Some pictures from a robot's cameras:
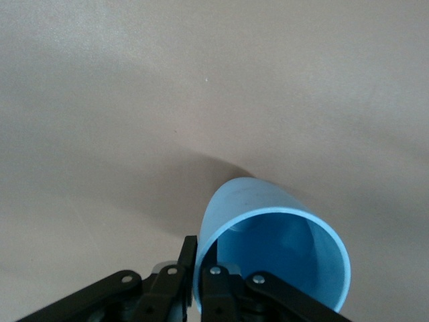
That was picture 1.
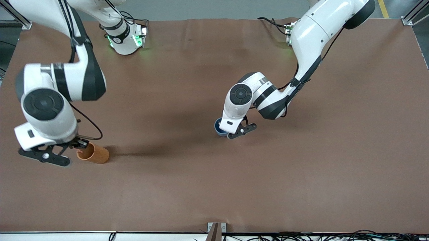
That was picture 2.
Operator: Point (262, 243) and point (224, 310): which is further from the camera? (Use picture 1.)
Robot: point (262, 243)
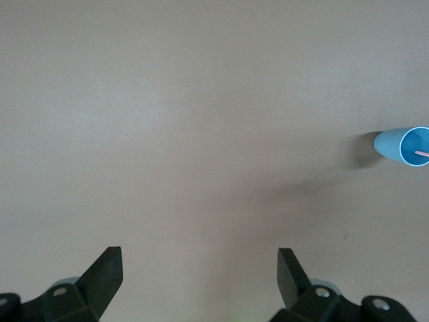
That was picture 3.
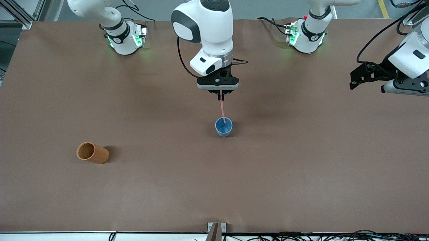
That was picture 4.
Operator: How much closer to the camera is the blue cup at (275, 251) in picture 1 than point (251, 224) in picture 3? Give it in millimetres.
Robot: 438
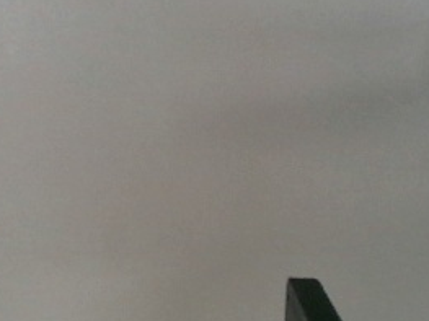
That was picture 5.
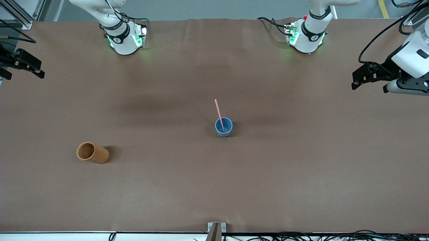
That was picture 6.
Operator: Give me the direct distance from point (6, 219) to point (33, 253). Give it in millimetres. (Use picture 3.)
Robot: 101
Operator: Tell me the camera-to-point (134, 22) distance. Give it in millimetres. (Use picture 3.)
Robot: 565
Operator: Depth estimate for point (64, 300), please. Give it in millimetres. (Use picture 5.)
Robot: 655
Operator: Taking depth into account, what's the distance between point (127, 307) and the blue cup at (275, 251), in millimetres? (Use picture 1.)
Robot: 118
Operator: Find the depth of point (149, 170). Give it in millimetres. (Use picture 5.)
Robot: 629
